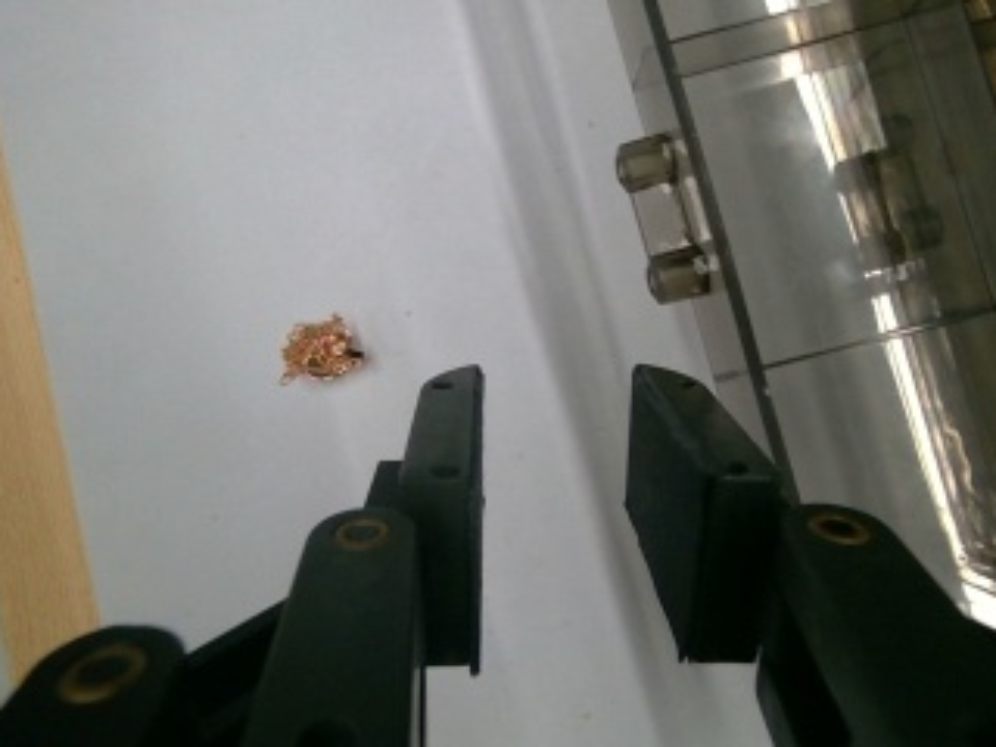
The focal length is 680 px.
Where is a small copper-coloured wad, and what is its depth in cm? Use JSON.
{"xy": [319, 353], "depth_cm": 18.5}
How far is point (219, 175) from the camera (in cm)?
18.9
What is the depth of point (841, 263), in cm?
19.1
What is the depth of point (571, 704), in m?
0.180
